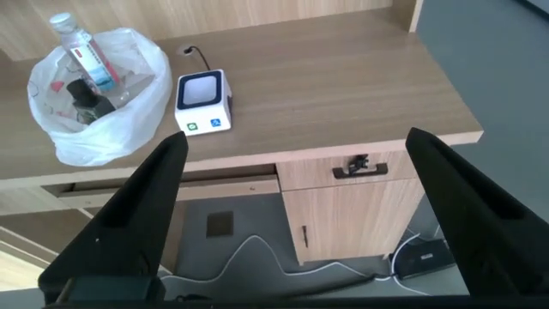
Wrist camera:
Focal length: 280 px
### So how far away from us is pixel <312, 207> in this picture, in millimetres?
704 millimetres

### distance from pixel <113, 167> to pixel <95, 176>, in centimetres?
4.9 centimetres

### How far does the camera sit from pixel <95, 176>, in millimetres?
535 millimetres

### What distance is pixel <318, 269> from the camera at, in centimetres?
106.0 centimetres

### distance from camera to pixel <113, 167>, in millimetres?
521 millimetres

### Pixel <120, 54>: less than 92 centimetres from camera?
yes

